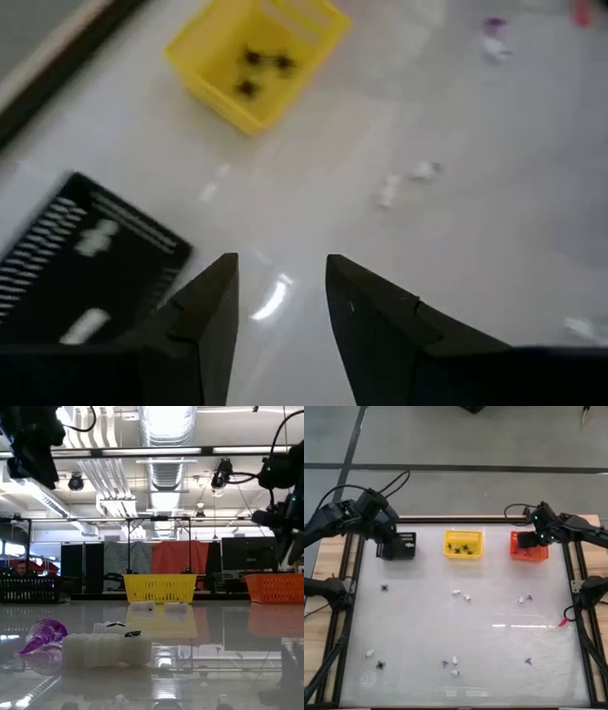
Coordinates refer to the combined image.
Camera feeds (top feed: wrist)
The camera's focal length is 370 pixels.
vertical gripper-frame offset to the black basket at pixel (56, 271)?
A correction of 96 millimetres down.
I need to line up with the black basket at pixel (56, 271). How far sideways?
170 millimetres left, more or less.
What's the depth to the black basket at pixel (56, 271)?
Looks like 297 millimetres.
